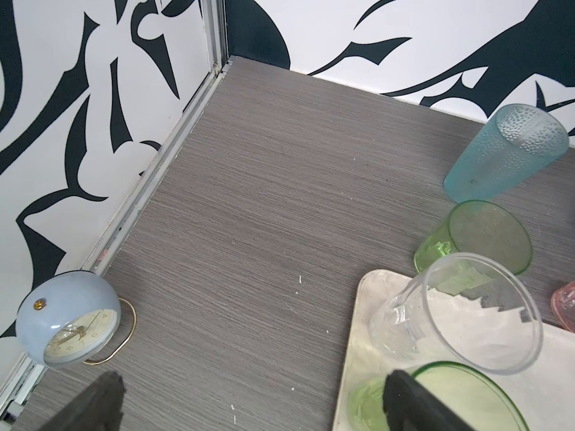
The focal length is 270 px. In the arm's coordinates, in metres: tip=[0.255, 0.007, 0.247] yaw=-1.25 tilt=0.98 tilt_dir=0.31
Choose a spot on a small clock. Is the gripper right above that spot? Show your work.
Small clock: pixel (67, 325)
Spot straight below the gripper: (244, 392)
Error right in the picture ≈ -0.164 m
Error up in the picture ≈ 0.050 m
Picture right, in the arm's axes = (cos(yaw), sin(yaw)) = (cos(-1.25), sin(-1.25)) = (0.315, -0.949)
Picture up, in the arm's axes = (-sin(yaw), cos(yaw)) = (0.949, 0.315)
Move = error right * picture right + error up * picture up = -0.164 * (0.315, -0.949) + 0.050 * (0.949, 0.315) = (-0.004, 0.171) m
Target = tip + move = (0.255, 0.007) + (-0.004, 0.171) = (0.251, 0.178) m
Length of the move = sqrt((-0.004)^2 + 0.171^2) = 0.171 m
Lined up (within 0.02 m)? 0.171 >= 0.02, so no
